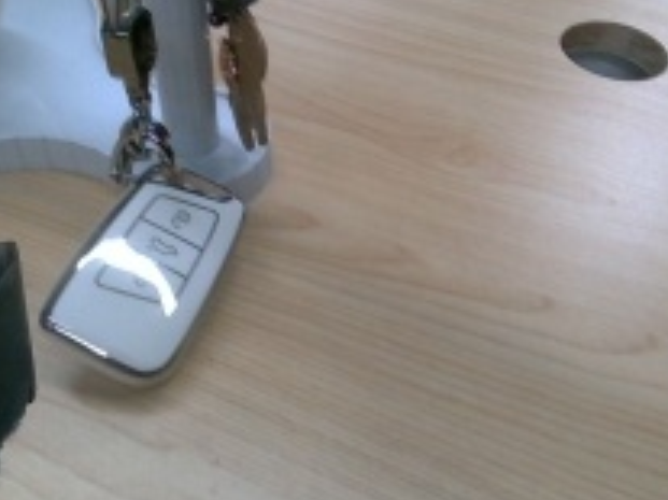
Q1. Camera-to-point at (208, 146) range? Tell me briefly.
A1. Its depth is about 24.9 centimeters.

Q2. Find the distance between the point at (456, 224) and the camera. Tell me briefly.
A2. Depth: 25.2 centimeters.

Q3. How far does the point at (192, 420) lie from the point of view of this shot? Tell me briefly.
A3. The depth is 19.8 centimeters.

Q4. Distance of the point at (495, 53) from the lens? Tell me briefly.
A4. It's roughly 32.4 centimeters from the lens.

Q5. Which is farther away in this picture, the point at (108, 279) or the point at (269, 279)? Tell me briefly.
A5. I'd go with the point at (269, 279).

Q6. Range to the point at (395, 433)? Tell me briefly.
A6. Looks like 19.9 centimeters.

